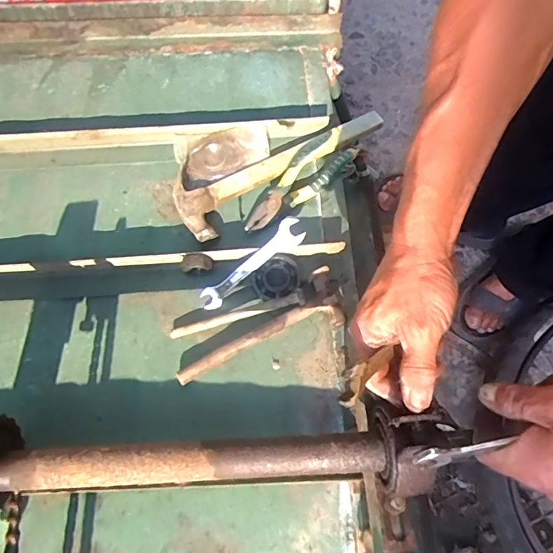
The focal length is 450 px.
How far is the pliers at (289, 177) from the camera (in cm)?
60.6
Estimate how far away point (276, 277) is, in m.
0.545
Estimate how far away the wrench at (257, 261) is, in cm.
54.8
